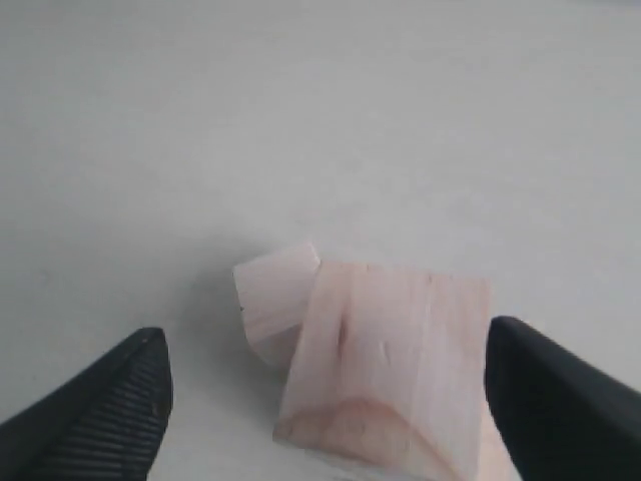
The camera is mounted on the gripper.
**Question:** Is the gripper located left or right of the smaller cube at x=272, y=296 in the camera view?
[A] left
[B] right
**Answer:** B

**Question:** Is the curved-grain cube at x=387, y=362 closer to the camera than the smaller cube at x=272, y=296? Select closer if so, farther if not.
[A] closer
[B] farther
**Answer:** A

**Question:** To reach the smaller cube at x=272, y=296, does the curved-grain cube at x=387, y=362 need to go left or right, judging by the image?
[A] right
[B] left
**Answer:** B

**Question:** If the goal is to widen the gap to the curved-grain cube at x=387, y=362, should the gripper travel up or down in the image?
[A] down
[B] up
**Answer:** B

